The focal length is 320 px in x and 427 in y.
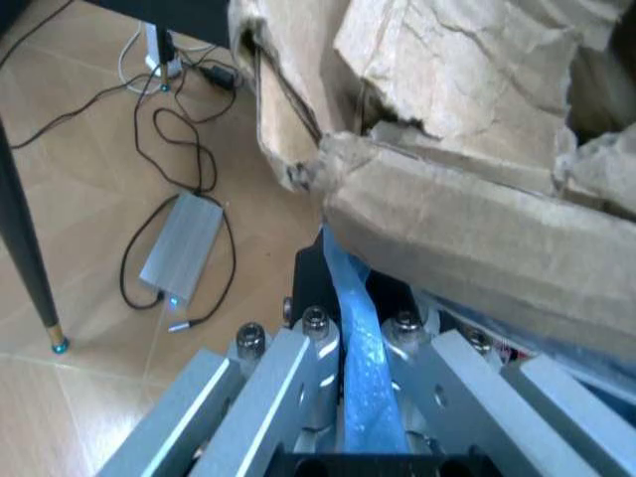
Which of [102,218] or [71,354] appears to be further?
[102,218]

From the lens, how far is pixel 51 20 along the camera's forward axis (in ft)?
3.770

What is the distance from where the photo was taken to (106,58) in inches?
45.27

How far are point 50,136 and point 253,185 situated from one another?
0.620 m

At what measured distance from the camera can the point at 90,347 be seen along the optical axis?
786mm

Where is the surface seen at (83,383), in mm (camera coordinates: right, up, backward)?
(-546, -252, -754)

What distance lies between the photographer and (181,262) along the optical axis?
0.897 meters

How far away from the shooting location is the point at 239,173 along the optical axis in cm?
111.6

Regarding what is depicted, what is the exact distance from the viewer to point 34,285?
0.589 metres

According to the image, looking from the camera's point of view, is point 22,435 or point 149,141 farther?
point 149,141

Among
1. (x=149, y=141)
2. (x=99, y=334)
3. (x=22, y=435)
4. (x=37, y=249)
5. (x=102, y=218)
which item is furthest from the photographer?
(x=149, y=141)

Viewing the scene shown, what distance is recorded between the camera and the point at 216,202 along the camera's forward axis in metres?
1.040

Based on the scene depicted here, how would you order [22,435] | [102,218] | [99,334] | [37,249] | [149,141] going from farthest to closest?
1. [149,141]
2. [102,218]
3. [99,334]
4. [22,435]
5. [37,249]

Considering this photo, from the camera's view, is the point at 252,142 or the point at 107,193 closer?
the point at 107,193

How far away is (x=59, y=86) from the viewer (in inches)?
41.36

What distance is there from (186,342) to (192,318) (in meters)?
0.051

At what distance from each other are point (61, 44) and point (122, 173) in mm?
482

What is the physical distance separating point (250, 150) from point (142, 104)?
38.6 centimetres

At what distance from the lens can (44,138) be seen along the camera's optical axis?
967mm

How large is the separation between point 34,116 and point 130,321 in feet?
1.989

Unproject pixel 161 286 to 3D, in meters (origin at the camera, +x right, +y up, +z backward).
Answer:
(-0.411, -0.092, -0.855)

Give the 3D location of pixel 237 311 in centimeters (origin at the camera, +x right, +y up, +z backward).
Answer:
(-22.5, -15.3, -92.2)

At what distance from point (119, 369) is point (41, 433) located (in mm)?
165
